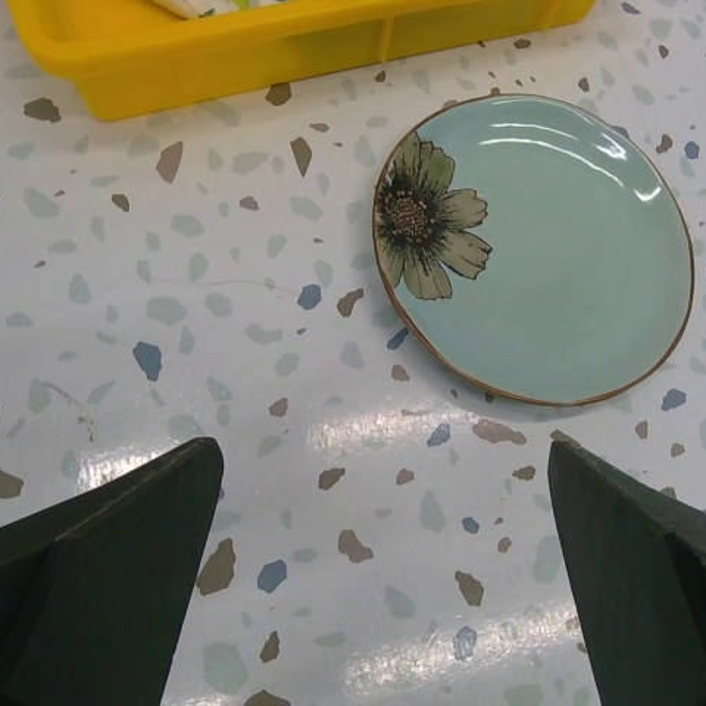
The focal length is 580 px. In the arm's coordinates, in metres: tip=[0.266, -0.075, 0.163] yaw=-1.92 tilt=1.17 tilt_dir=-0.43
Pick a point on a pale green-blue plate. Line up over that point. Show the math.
Pale green-blue plate: pixel (553, 250)
Where the gripper would land: (343, 499)
Gap right in the picture ≈ 0.125 m
Gap up in the picture ≈ 0.152 m
Picture right, in the arm's axes = (cos(yaw), sin(yaw)) = (cos(-1.92), sin(-1.92)) = (-0.342, -0.940)
Picture up, in the arm's axes = (-sin(yaw), cos(yaw)) = (0.940, -0.342)
Move = gap right × picture right + gap up × picture up = 0.125 × (-0.342, -0.940) + 0.152 × (0.940, -0.342) = (0.100, -0.169) m
New position = tip + move = (0.266, -0.075) + (0.100, -0.169) = (0.366, -0.244) m
Distance to move = √(0.100² + (-0.169)²) = 0.196 m
Already lined up (within 0.02 m)? 0.196 ≥ 0.02, so no
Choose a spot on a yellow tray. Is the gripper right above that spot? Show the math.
Yellow tray: pixel (231, 61)
Where the gripper would land: (343, 499)
Gap right in the picture ≈ -0.073 m
Gap up in the picture ≈ 0.230 m
Picture right, in the arm's axes = (cos(yaw), sin(yaw)) = (cos(-1.92), sin(-1.92)) = (-0.342, -0.940)
Picture up, in the arm's axes = (-sin(yaw), cos(yaw)) = (0.940, -0.342)
Move = gap right × picture right + gap up × picture up = -0.073 × (-0.342, -0.940) + 0.230 × (0.940, -0.342) = (0.241, -0.010) m
New position = tip + move = (0.266, -0.075) + (0.241, -0.010) = (0.507, -0.085) m
Distance to move = √(0.241² + (-0.010)²) = 0.241 m
Lined up (within 0.02 m)? 0.241 ≥ 0.02, so no
